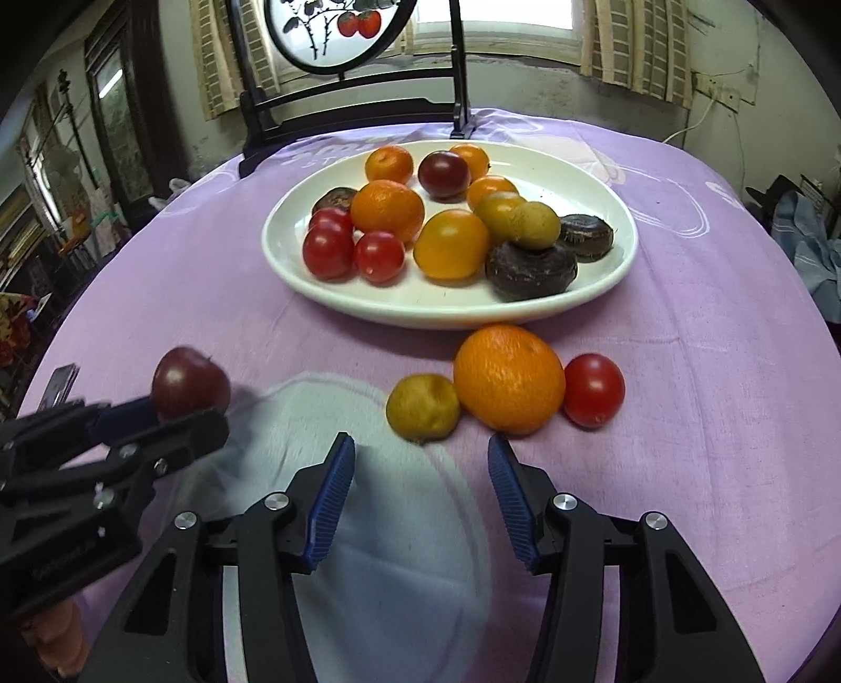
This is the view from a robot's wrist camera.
Estimate the orange at pixel (509, 380)'s real width, not how big it looks in the image. [cm] Leave out the unit.
=> 4.2
Does a 1.3 cm opening suffice to grasp the yellow-green fruit at pixel (421, 409) across its width?
=> No.
I'm wondering how far the orange at pixel (509, 380) is from the red cherry tomato at pixel (594, 397). [cm] Leave out the unit.
=> 3.7
